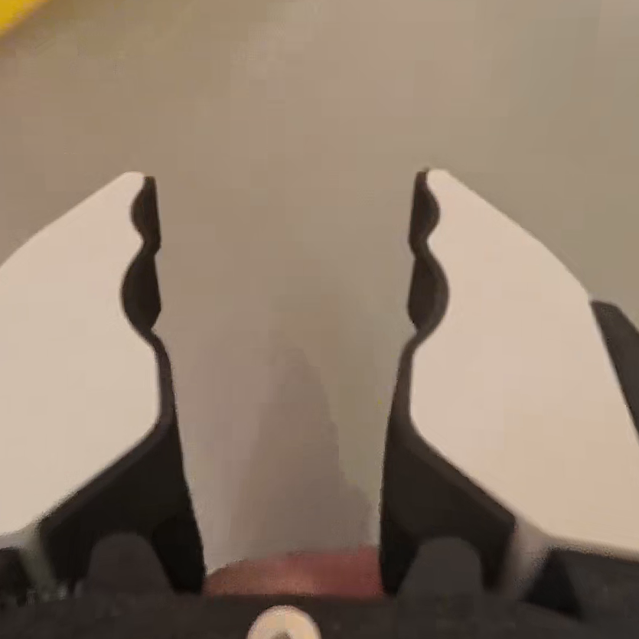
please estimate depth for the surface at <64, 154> Maybe 9.7 inches.
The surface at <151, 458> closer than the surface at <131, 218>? yes
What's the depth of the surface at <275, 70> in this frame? Close to 10.4 inches.
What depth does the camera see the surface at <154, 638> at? Its depth is about 2.1 inches.
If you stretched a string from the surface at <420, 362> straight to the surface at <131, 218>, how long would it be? That's roughly 2.2 inches.
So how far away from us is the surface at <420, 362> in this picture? Close to 3.3 inches.
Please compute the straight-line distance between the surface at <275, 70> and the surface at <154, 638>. Just about 10.0 inches.
